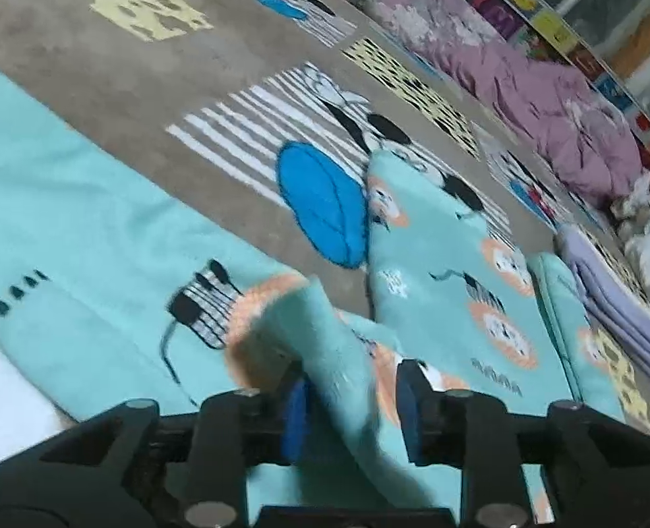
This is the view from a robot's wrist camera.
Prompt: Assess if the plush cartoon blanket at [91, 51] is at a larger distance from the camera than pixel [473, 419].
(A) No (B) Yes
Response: B

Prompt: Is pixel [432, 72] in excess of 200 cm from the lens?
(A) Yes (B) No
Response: B

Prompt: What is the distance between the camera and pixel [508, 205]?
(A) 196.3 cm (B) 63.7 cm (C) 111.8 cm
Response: B

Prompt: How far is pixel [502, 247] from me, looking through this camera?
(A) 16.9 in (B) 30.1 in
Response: A

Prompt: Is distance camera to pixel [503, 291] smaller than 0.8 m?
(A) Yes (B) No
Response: A

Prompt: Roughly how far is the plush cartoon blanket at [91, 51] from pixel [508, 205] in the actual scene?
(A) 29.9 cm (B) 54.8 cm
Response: B

